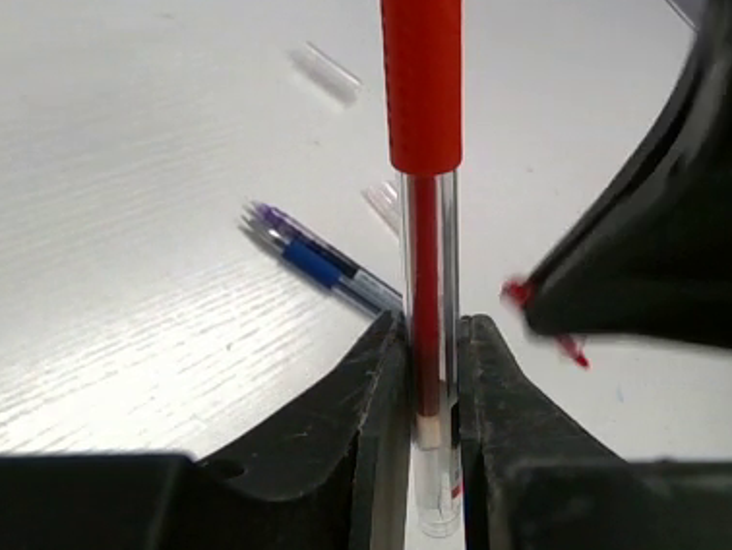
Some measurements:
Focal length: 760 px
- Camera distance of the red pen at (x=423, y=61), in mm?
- About 95 mm from the camera.
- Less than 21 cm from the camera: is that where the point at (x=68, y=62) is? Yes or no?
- no
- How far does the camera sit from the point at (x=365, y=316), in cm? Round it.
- I'd estimate 37 cm.
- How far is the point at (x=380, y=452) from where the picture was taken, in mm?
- Roughly 94 mm.
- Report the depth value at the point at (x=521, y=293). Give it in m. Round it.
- I'd estimate 0.23 m.
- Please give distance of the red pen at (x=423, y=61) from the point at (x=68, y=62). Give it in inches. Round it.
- I get 13 in.
